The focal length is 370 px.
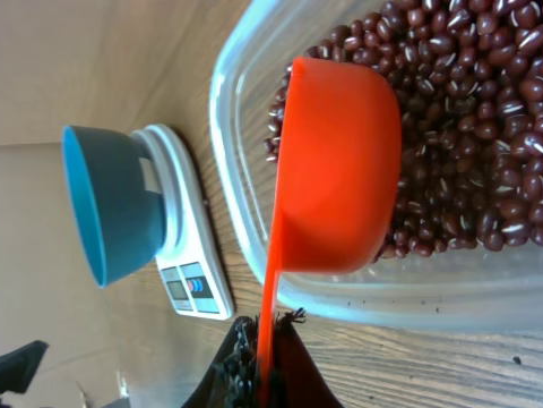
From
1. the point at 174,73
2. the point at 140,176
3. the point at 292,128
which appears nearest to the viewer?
the point at 292,128

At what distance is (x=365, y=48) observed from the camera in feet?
0.443

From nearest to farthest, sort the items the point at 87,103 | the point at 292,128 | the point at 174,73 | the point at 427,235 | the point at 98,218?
the point at 292,128 → the point at 427,235 → the point at 98,218 → the point at 174,73 → the point at 87,103

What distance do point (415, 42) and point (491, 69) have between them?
2.6 centimetres

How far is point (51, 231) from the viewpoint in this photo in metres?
1.020

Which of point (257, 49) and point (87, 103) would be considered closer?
point (257, 49)

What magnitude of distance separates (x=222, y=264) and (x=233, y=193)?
0.209m

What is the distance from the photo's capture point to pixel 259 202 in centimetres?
17.4

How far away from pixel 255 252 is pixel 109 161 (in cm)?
21.5

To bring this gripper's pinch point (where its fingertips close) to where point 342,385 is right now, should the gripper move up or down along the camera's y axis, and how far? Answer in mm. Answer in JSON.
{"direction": "down", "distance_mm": 89}

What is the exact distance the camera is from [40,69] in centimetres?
63.9

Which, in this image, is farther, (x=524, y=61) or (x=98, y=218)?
(x=98, y=218)

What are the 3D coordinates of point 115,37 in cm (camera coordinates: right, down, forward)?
(-22.7, -24.2, 53.2)

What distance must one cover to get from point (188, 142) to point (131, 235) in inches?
4.44

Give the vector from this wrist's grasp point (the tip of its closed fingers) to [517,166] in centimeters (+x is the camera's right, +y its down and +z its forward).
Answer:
(7.2, -4.5, 1.1)

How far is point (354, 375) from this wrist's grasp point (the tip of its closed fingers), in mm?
168

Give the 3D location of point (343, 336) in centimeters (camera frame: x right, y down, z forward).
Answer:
(4.7, 8.5, 23.8)

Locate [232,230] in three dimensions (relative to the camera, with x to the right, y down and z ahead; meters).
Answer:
(-0.036, 0.024, 0.339)

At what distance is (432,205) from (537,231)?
0.034 meters

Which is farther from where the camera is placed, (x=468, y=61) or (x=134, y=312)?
(x=134, y=312)

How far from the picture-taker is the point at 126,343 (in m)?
0.902

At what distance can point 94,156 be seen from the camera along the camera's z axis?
0.315 meters

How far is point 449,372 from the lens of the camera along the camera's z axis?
0.178m

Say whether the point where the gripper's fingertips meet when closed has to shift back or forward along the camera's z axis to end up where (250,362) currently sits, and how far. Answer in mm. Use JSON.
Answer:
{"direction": "back", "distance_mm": 25}

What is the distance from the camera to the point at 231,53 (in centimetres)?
14.9

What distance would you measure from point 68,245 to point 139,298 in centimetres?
48.2

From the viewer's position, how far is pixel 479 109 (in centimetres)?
11.4
